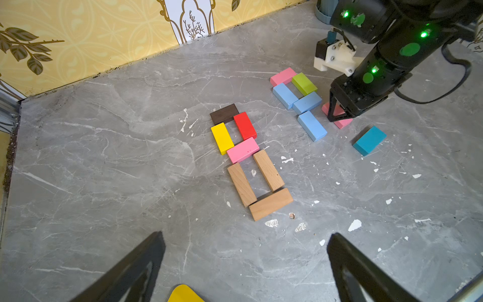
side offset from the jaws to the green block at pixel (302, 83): Right by 5in
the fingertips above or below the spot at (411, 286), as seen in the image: Above
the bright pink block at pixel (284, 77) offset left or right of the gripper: Right by 4in
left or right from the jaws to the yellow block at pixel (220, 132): Left
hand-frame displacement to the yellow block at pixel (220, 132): Left by 2in, down by 2in, forward by 10in
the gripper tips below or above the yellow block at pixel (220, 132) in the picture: Below
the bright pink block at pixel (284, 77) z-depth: 16in
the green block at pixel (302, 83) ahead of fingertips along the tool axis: 14in
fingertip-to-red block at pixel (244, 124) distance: 11in
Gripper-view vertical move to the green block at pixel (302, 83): Up
